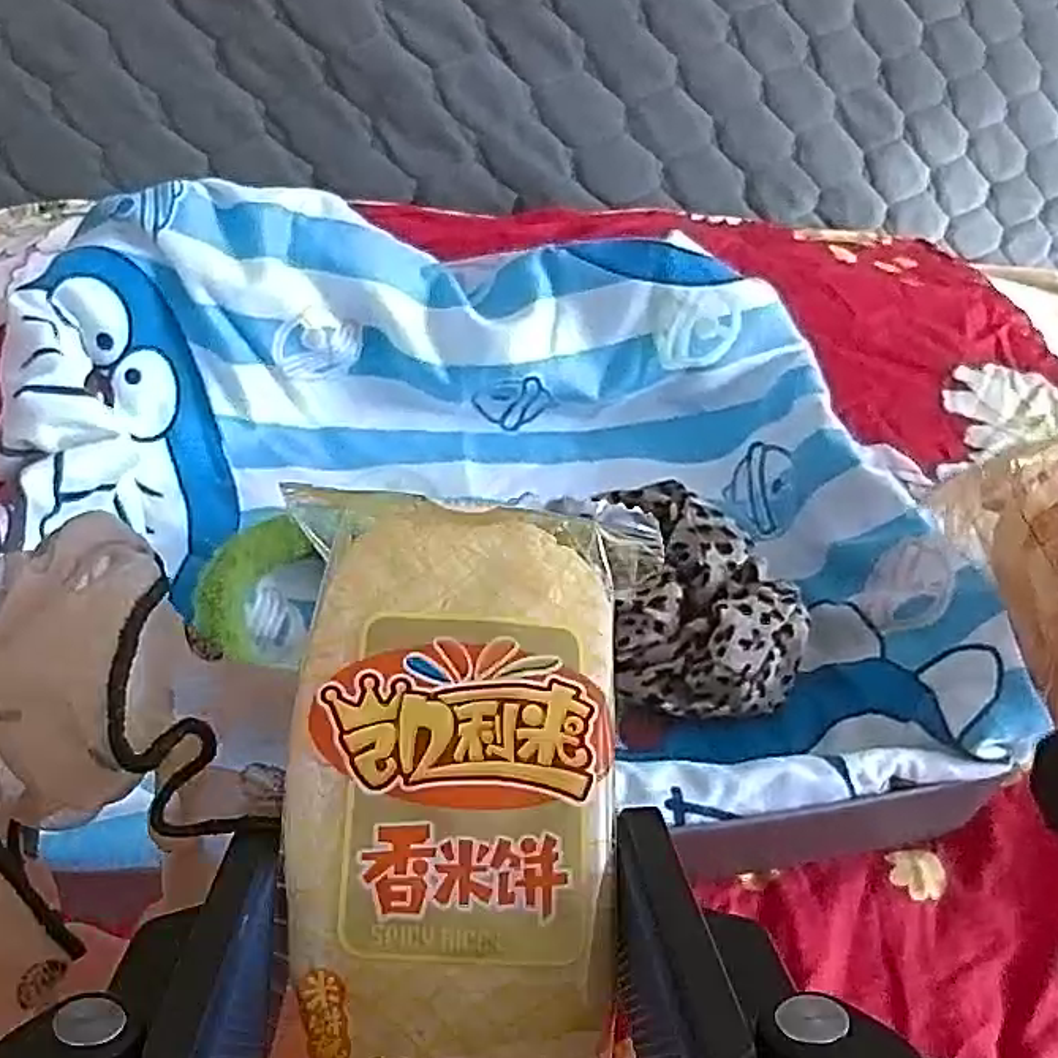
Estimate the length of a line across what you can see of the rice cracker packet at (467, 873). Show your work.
True size ~ 3.7 cm
Endpoints: (286, 865), (611, 881)
Size in pixels = sqrt((611 - 286)**2 + (881 - 865)**2) = 325 px
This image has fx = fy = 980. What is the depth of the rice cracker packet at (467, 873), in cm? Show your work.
Distance = focal length * true size / size in pixels = 980 * 3.7 / 325 = 11.2 cm
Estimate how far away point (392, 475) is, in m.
0.364
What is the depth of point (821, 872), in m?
0.272
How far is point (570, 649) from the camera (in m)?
0.118
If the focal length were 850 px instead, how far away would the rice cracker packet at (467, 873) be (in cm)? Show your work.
Distance = focal length * true size / size in pixels = 850 * 3.7 / 325 = 9.7 cm
